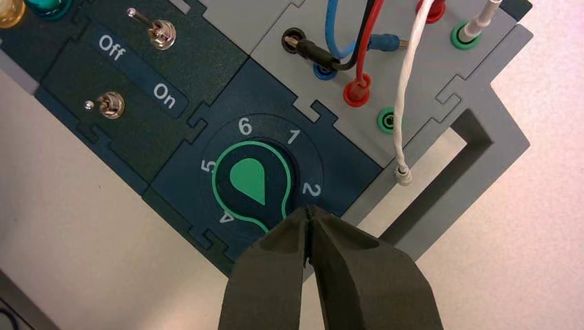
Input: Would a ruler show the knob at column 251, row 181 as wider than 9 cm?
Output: No
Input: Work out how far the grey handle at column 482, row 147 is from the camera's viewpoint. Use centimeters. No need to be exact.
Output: It's roughly 16 cm from the lens.
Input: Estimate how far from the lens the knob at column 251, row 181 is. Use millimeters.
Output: It's about 151 mm away.
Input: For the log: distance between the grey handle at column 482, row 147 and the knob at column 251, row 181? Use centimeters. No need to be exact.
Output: About 12 cm apart.
